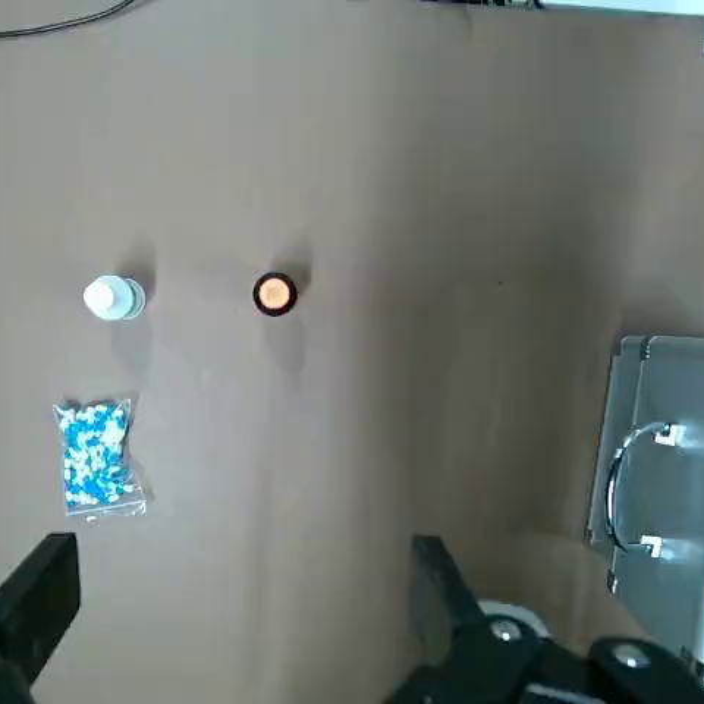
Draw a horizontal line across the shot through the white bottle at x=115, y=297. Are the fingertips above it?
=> no
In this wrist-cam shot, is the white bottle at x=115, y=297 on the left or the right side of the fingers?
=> left
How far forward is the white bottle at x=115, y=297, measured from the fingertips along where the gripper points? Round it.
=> roughly 41 cm
